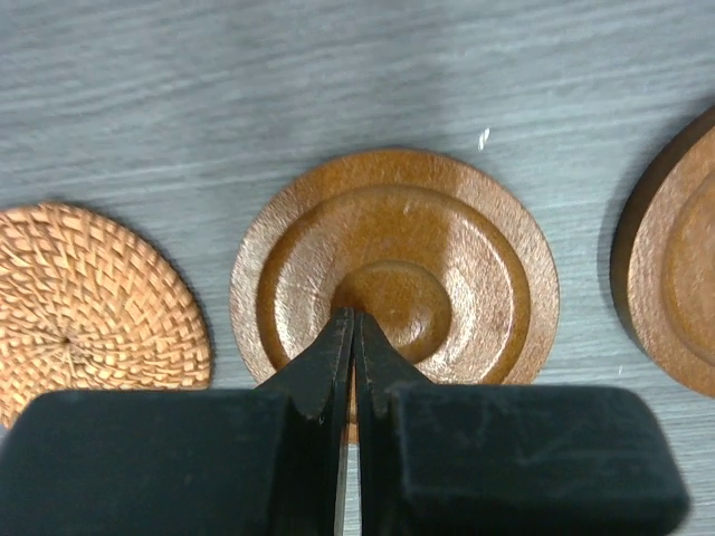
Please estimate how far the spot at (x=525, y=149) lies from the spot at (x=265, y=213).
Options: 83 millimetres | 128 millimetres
83 millimetres
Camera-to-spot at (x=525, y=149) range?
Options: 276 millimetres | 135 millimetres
135 millimetres
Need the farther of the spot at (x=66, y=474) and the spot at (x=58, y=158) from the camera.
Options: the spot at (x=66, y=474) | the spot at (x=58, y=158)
the spot at (x=58, y=158)
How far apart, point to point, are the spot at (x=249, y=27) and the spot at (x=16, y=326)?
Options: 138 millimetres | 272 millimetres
138 millimetres
